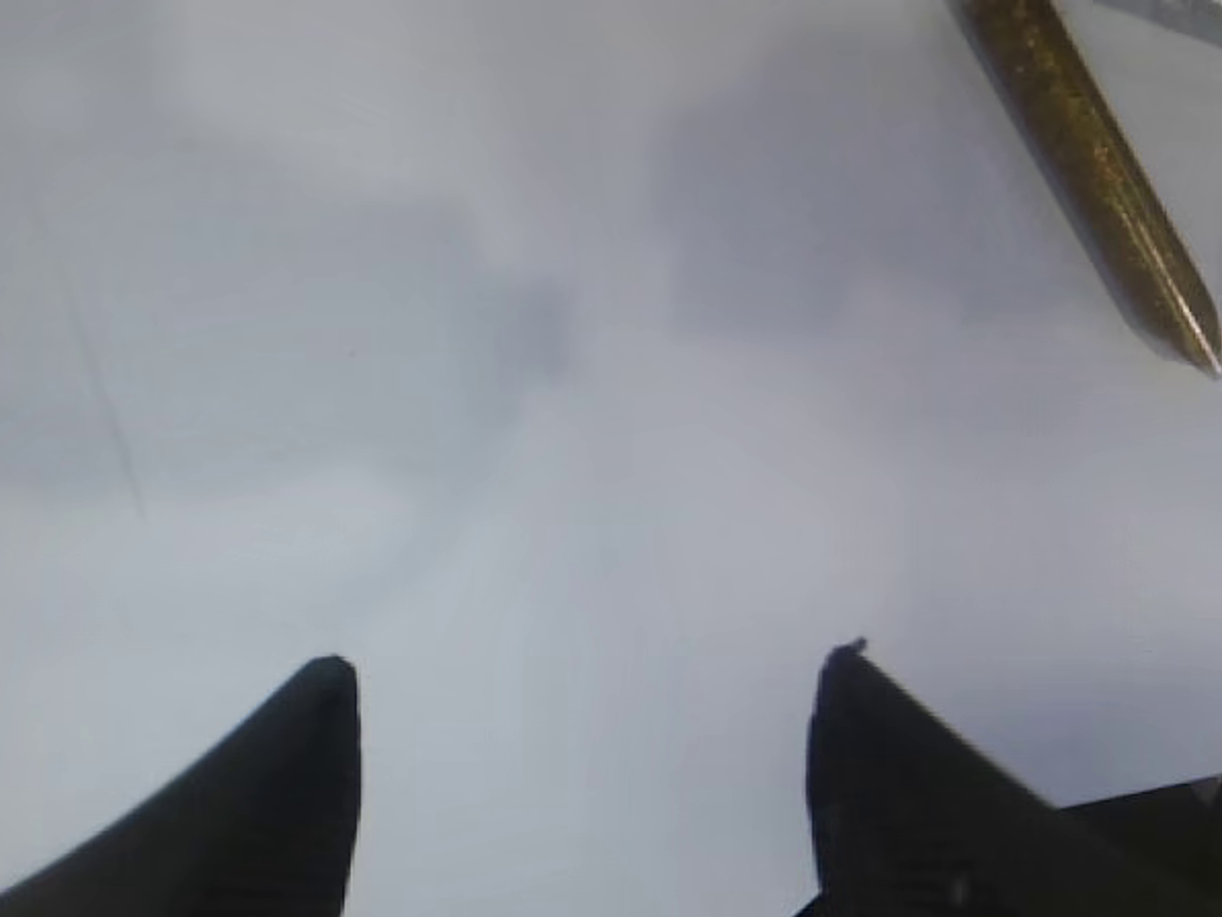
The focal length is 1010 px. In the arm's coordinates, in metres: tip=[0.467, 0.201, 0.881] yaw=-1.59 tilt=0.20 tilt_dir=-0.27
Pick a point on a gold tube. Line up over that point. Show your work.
Gold tube: at (1030, 56)
Going straight down, the gripper lands at: (555, 519)
Gap right in the picture ≈ 0.095 m
Gap up in the picture ≈ 0.098 m
Picture right, in the arm's axes = (cos(yaw), sin(yaw)) = (cos(-1.59), sin(-1.59)) = (-0.019, -1.000)
Picture up, in the arm's axes = (-sin(yaw), cos(yaw)) = (1.000, -0.019)
Move = gap right × picture right + gap up × picture up = 0.095 × (-0.019, -1.000) + 0.098 × (1.000, -0.019) = (0.096, -0.097) m
Goal = tip + move = (0.467, 0.201) + (0.096, -0.097) = (0.563, 0.104) m
Distance to move = √(0.096² + (-0.097)²) = 0.136 m
Already lined up (within 0.02 m)? 0.136 ≥ 0.02, so no
